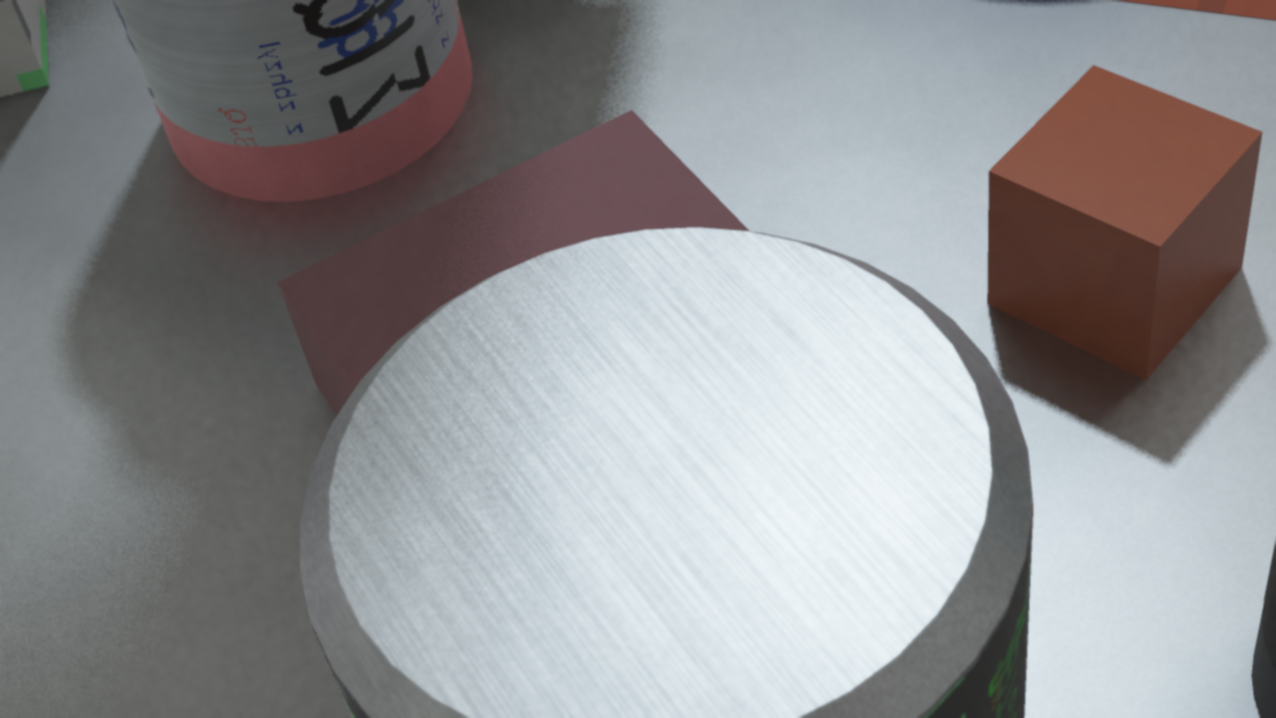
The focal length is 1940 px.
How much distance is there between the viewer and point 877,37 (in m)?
0.404

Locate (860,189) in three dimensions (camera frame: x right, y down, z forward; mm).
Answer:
(43, -33, 374)

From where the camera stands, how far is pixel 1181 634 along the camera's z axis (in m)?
0.300

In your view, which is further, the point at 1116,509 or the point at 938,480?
the point at 1116,509

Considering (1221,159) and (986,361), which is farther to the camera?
(1221,159)

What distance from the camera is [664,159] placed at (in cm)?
34.5

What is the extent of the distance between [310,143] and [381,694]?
8.54 inches

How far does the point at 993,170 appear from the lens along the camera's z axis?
1.071ft

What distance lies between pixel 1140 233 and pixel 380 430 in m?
0.158

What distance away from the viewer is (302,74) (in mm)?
369

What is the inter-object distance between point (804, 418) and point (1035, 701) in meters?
0.119

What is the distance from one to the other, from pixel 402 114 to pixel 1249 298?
16.5 centimetres

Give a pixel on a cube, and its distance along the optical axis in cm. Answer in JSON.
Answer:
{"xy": [1119, 218], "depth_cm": 31.5}

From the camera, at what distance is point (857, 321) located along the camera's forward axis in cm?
20.2

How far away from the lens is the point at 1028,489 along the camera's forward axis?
19.0 centimetres

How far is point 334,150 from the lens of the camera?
0.384 meters

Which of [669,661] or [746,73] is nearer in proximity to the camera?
[669,661]

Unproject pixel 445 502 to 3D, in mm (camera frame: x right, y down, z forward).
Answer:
(-19, 14, 193)
